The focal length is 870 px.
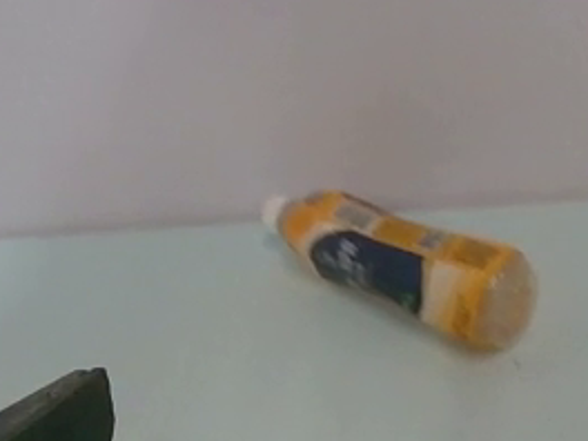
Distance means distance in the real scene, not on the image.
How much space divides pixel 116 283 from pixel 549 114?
35.1 centimetres

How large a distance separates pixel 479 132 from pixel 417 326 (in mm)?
164

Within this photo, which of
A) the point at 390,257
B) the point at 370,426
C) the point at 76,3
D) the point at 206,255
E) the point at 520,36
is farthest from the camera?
the point at 206,255

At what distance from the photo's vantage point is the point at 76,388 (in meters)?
0.137

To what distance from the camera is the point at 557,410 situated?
48.9cm

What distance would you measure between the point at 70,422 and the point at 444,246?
0.428m

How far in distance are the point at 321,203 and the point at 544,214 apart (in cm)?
17.4

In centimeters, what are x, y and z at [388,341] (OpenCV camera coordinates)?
(6.3, 8.0, 56.9)

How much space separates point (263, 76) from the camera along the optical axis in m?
0.654

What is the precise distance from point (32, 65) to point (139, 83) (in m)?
0.082

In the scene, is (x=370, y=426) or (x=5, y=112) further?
(x=5, y=112)

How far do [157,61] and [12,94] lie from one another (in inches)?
4.88

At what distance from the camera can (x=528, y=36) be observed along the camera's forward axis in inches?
23.66

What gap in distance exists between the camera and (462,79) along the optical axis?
626 mm

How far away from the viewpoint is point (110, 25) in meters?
0.653

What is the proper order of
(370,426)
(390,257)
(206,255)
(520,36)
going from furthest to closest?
1. (206,255)
2. (520,36)
3. (390,257)
4. (370,426)

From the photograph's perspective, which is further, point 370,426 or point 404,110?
point 404,110

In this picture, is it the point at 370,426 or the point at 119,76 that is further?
the point at 119,76

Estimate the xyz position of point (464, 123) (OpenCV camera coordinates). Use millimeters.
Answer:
(127, -71, 647)

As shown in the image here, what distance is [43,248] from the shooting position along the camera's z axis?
0.752 metres

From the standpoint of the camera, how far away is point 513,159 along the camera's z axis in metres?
0.655

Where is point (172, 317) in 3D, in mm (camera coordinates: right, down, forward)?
(-87, 71, 636)

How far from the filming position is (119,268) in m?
0.703
